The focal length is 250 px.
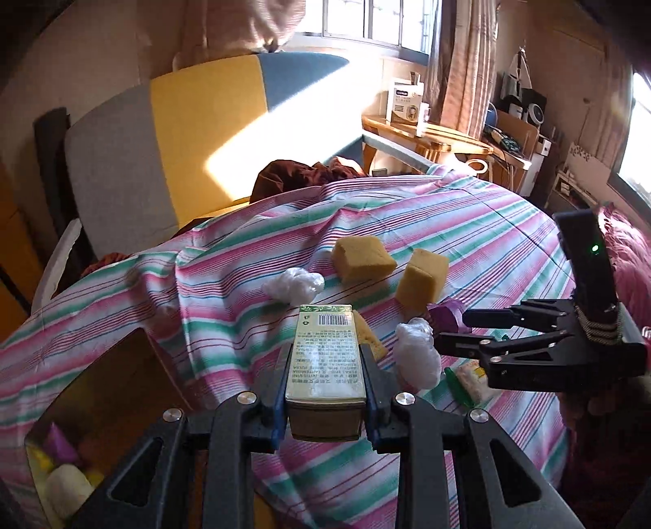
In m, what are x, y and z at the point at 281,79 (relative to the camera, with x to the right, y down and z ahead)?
(-0.144, -0.700, 0.629)

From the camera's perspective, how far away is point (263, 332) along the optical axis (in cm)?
25.9

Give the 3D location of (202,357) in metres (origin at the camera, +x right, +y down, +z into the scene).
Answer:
(-0.121, 0.072, 0.221)

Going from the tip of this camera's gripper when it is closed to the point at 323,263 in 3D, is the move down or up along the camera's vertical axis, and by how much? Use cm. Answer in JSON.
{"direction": "up", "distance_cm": 6.3}

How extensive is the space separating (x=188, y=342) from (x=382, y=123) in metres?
1.18

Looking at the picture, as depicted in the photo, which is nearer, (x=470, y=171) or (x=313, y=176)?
(x=313, y=176)

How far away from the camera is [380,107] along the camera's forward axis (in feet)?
3.60

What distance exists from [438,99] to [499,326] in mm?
1607

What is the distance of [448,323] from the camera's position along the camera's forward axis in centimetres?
24.4

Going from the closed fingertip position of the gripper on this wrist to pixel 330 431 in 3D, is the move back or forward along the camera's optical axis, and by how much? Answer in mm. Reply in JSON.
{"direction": "back", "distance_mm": 42}

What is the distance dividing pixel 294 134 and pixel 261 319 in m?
0.76

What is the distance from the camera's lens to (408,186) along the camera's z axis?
21.06 inches

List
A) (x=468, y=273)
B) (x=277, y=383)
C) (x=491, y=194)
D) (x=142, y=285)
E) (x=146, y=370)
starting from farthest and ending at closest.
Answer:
(x=491, y=194)
(x=468, y=273)
(x=142, y=285)
(x=146, y=370)
(x=277, y=383)

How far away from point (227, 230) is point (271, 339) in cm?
26.9

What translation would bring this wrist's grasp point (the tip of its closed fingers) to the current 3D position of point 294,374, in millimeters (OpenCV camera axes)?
(-11, 0, -37)

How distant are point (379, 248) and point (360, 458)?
24.5 cm

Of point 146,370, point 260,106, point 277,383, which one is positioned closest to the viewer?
point 277,383

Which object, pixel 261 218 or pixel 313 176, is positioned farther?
pixel 313 176

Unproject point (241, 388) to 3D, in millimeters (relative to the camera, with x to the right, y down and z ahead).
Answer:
(-78, 98, 213)

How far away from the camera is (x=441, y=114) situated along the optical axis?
1.17 metres

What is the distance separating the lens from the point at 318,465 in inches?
6.64

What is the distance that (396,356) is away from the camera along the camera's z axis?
0.23 metres

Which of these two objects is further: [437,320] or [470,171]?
[470,171]

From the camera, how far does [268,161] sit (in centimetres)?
78.7

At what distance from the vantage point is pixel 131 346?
0.646 ft

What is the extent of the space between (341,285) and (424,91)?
1.56 metres

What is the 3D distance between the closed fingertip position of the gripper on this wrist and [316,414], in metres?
0.05
